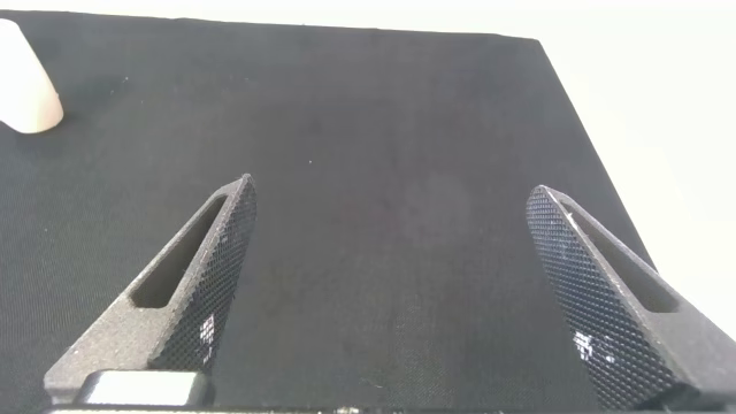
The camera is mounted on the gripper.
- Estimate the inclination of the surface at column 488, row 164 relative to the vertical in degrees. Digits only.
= 90
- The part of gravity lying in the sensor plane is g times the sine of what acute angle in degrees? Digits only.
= 39
